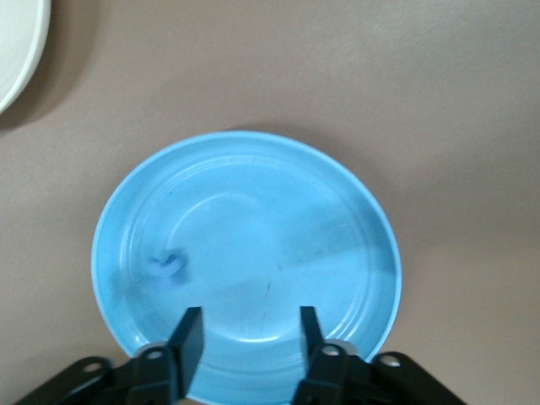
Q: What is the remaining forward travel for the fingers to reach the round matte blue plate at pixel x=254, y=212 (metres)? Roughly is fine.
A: 0.06 metres
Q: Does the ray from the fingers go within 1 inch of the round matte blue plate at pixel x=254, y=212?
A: No
